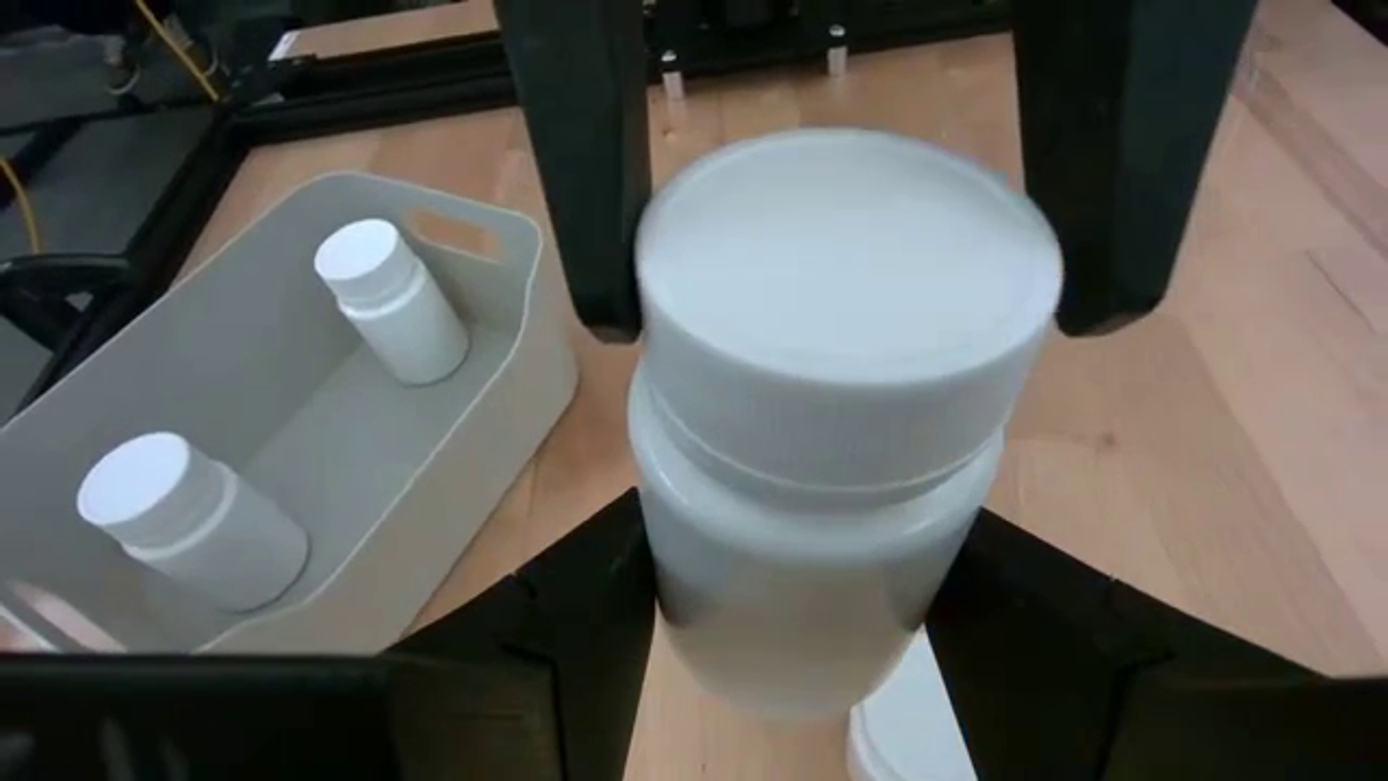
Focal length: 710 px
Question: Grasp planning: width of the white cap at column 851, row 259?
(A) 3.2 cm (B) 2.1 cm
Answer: A

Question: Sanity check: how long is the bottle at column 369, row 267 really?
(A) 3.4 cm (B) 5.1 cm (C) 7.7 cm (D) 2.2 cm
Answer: C

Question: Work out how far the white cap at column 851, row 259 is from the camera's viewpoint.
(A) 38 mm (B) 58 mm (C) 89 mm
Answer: B

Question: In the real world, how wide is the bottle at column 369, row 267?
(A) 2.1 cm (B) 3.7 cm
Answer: B

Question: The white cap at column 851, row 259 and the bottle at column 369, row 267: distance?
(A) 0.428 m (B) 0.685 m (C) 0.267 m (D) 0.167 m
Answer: C

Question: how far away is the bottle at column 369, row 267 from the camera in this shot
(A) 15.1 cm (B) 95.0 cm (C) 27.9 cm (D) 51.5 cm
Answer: C

